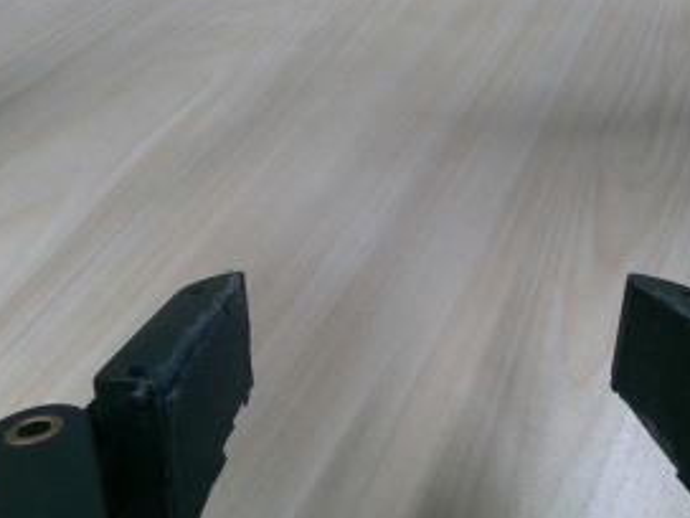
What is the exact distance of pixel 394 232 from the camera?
0.573 feet

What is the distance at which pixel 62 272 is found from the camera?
16.9 centimetres

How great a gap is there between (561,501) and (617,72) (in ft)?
0.583

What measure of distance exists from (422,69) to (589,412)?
0.490ft

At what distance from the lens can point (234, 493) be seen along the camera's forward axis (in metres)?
0.130

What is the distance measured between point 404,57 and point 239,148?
0.270 feet

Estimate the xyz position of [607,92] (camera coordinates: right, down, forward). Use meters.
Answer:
(0.105, -0.067, 0.214)

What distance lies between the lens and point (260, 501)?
0.128 m

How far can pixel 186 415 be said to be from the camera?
0.074 meters

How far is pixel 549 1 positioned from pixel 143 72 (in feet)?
0.605

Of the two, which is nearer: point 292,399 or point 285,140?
point 292,399

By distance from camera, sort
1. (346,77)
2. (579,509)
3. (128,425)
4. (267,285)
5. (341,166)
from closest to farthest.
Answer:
(128,425) → (579,509) → (267,285) → (341,166) → (346,77)

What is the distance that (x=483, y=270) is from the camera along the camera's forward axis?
0.543 feet

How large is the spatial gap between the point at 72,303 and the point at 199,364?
0.102m

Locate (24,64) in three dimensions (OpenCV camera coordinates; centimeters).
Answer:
(-12.7, -7.7, 23.0)

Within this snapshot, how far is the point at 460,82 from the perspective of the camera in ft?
0.720

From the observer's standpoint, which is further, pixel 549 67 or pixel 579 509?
pixel 549 67

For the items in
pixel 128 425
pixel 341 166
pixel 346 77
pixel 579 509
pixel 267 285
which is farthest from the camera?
pixel 346 77

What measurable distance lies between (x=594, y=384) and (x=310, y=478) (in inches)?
3.08

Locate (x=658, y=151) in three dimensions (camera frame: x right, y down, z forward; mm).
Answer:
(115, -40, 195)

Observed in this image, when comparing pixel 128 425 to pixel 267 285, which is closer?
pixel 128 425

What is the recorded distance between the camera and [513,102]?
212 mm

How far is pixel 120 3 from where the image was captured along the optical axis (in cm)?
25.6
